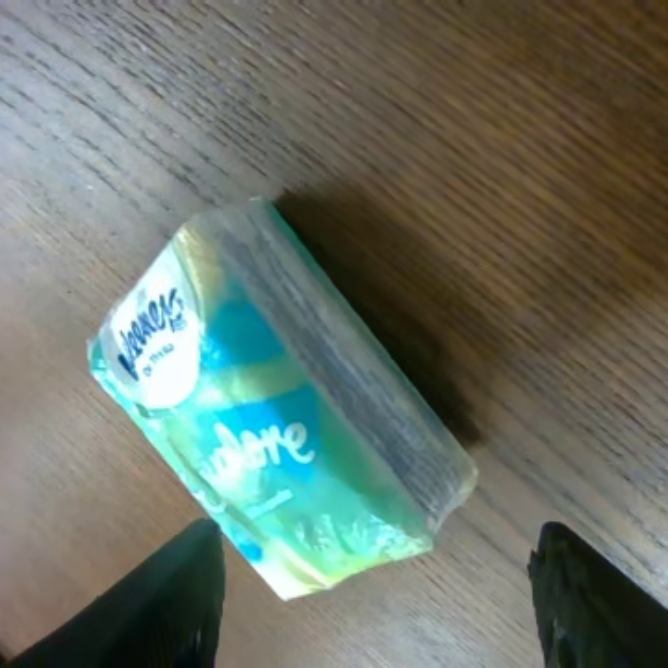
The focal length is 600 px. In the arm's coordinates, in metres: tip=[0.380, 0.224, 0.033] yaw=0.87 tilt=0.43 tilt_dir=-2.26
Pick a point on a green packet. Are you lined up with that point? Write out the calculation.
Green packet: pixel (240, 362)
Where the gripper would land: (420, 482)
Offset right in the picture ≈ -0.032 m
Offset up in the picture ≈ 0.021 m
Picture right, in the arm's axes = (cos(yaw), sin(yaw)) = (cos(0.87), sin(0.87)) = (0.645, 0.764)
Picture up, in the arm's axes = (-sin(yaw), cos(yaw)) = (-0.764, 0.645)
Move = offset right · picture right + offset up · picture up = -0.032 · (0.645, 0.764) + 0.021 · (-0.764, 0.645) = (-0.037, -0.011) m
Goal = tip + move = (0.380, 0.224) + (-0.037, -0.011) = (0.343, 0.213) m
Length of the move = √((-0.037)² + (-0.011)²) = 0.039 m
Lined up (within 0.02 m)? 0.039 ≥ 0.02, so no
